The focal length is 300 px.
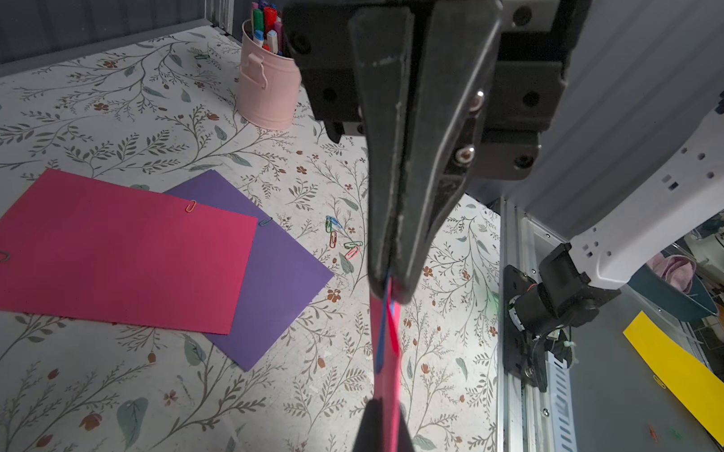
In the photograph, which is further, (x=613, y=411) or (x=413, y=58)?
(x=613, y=411)

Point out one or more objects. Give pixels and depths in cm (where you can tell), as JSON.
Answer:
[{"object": "table", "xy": [89, 417], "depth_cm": 23.7}, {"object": "pink cup", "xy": [267, 91], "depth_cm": 47.0}, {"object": "blue paperclip", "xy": [382, 334]}, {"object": "bright pink sheet", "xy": [391, 375], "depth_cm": 7.1}, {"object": "magenta sheet", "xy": [103, 253], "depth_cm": 31.1}]

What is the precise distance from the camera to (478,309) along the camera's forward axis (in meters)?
0.457

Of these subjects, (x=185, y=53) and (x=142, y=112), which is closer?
(x=142, y=112)

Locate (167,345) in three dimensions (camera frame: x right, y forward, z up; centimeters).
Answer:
(-17.8, 28.4, -10.4)

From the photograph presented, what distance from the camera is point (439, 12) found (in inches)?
3.63

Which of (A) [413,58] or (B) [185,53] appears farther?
(B) [185,53]

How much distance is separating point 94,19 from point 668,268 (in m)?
1.254

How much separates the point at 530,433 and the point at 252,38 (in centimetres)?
62.5

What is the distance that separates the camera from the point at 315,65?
11.7cm

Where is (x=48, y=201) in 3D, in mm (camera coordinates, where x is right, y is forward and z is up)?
(-311, 322, 21)

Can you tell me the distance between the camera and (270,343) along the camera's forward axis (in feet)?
1.039

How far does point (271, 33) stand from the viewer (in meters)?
0.429

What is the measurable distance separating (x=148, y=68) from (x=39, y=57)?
116mm

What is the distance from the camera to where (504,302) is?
1.608ft

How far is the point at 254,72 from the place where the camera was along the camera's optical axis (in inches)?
17.89

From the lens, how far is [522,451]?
345 millimetres

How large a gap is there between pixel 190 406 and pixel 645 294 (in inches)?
36.67
